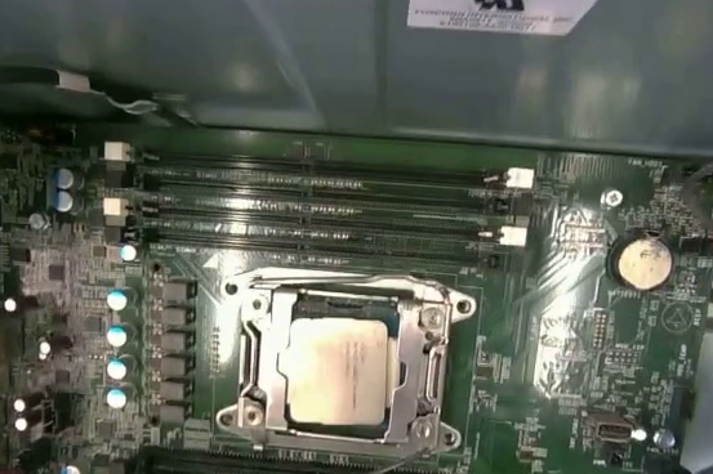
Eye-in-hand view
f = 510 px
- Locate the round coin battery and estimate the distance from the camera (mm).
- (644, 262), 197 mm
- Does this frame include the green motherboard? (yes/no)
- Yes
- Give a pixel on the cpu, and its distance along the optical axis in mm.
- (337, 369), 206 mm
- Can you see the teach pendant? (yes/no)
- No
